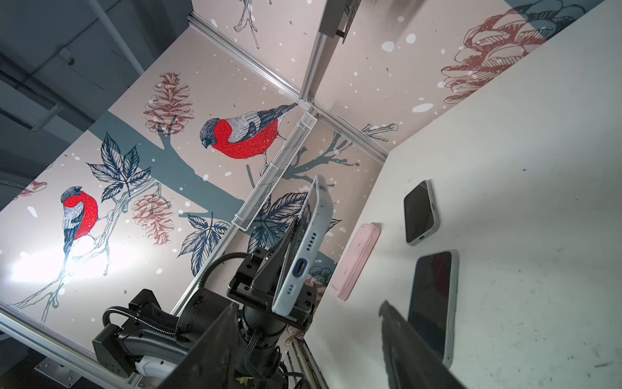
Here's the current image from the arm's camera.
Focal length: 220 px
**Question:** Measure the straight-line distance from the surface at (483, 254) to the surface at (93, 255).
**Answer:** 0.970 m

**Question:** How far does the surface at (310, 353) lie from the point of view of this shot?
**Answer:** 0.601 m

**Question:** How far from the camera would you say the surface at (73, 328) is?
**Answer:** 0.614 m

**Question:** what depth is the surface at (333, 145) at
**Answer:** 0.919 m

**Question:** Camera-to-surface at (189, 162) range?
**Answer:** 0.781 m

**Question:** Which has the larger depth value, the surface at (93, 255) or the surface at (403, 367)?
**Answer:** the surface at (93, 255)

